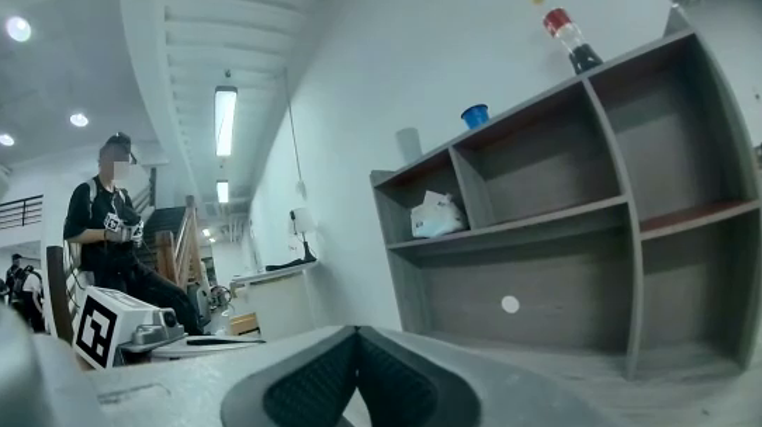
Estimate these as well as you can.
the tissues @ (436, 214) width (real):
138 mm
